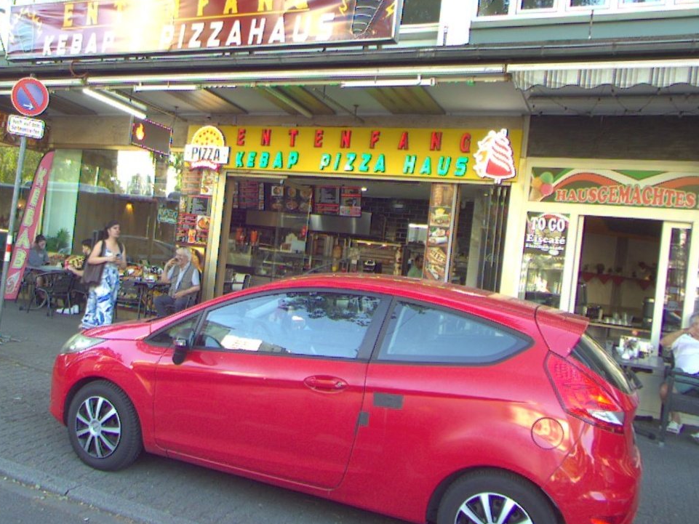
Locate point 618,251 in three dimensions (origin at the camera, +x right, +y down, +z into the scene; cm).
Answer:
(477, -19, 1410)

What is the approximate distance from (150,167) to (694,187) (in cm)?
767

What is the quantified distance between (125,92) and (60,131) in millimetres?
2766

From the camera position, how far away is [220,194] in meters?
11.0

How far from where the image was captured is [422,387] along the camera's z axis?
3.96m

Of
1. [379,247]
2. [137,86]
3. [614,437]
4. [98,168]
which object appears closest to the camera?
[614,437]

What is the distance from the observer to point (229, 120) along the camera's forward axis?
36.1 ft

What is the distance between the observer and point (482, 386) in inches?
154

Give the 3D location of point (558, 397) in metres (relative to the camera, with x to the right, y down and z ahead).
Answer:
(1.02, 0.66, 3.83)

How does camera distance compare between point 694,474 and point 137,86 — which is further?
point 137,86

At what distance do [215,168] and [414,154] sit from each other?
3.08 metres

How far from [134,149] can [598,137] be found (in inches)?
271

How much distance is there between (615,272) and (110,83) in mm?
9571

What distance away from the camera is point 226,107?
1065cm

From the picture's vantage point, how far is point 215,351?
4390 millimetres

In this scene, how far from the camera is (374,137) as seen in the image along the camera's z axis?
1013 cm

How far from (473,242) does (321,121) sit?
422 cm

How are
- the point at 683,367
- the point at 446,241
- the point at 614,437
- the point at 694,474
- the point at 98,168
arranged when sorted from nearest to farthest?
the point at 614,437 → the point at 694,474 → the point at 683,367 → the point at 446,241 → the point at 98,168

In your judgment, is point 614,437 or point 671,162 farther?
point 671,162

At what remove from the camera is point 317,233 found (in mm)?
16726

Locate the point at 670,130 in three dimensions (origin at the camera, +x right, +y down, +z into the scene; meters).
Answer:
(3.60, -1.46, 9.01)

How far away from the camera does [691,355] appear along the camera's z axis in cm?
853

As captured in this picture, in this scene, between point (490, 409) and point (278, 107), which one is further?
point (278, 107)
